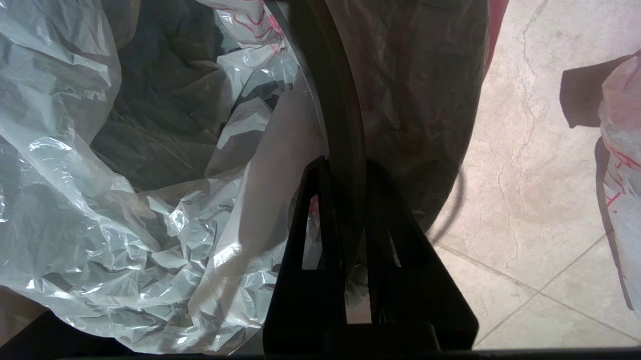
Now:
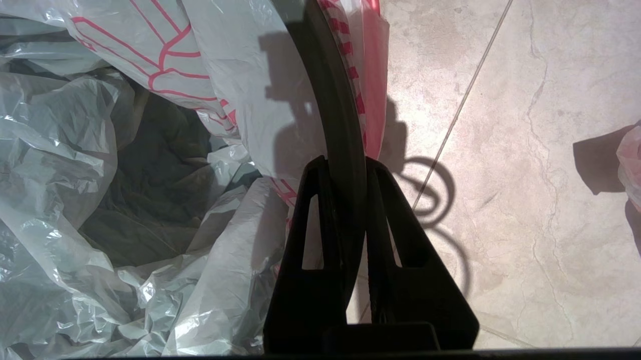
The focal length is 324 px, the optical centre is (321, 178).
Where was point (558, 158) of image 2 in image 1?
[544, 86]
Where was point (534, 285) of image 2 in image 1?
[493, 210]
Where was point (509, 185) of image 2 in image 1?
[488, 110]
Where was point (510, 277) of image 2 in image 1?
[472, 201]
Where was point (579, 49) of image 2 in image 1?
out of view
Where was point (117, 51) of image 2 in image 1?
out of view
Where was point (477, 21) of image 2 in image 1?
out of view
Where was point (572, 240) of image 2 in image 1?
[538, 171]
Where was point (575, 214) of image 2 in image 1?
[546, 145]
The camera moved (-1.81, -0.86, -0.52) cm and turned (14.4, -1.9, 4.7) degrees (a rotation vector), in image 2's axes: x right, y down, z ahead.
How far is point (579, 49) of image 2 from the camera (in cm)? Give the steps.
In image 1: out of view, so can't triangulate
Depth ≈ 29.8 cm
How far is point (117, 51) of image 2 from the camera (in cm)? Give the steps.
In image 1: out of view, so can't triangulate
Depth ≈ 14.2 cm
